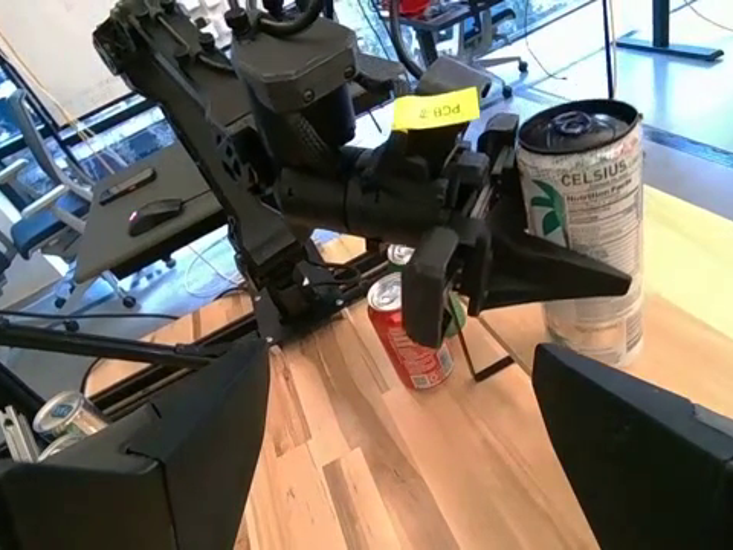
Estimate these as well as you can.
**What is the distance between the silver can @ (x=582, y=216) and pixel (x=442, y=231), measured point to point?**
7.0 cm

**Measure pixel (x=29, y=29) to pixel (x=374, y=78), straight line.**
249.3 cm

**Tell me the distance between the camera and pixel (x=442, y=231).**
23.5 cm

**What is the distance between the camera and pixel (x=16, y=295)?**
307.3 cm

